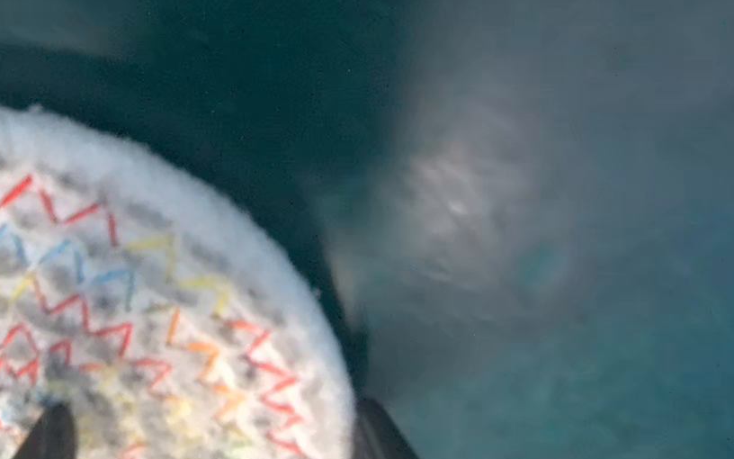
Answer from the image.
Could you work out the distance between the spot at (648, 442) and the spot at (394, 165)? [millimetres]
Answer:
65
Could you work out the distance between the spot at (57, 372) and the spot at (90, 402)? [millimetres]
Answer:
7
Could you work out the distance between the spot at (473, 98) and the spot at (261, 406)? [millimetres]
Answer:
48
distance from camera to the spot at (648, 442)? [millimetres]
Answer:
119
Find the distance between the spot at (473, 98) and the camera. [millimetres]
Answer:
77
